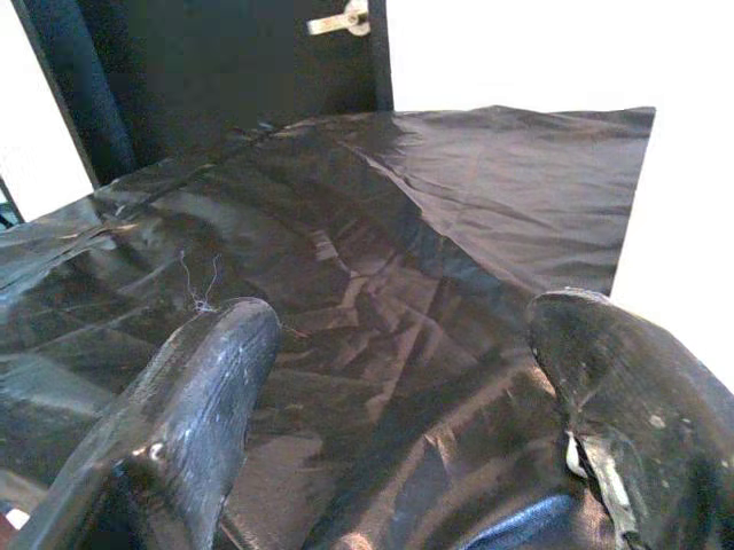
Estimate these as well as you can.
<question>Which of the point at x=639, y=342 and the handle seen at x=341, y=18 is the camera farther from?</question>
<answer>the handle seen at x=341, y=18</answer>
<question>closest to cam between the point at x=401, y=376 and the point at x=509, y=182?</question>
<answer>the point at x=401, y=376</answer>
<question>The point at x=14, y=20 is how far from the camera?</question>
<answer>approximately 90cm</answer>
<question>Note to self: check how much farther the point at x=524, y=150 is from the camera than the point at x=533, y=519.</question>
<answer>approximately 33cm</answer>
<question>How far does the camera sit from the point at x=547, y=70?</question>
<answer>approximately 67cm</answer>
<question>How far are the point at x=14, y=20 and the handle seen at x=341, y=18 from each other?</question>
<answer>approximately 65cm</answer>
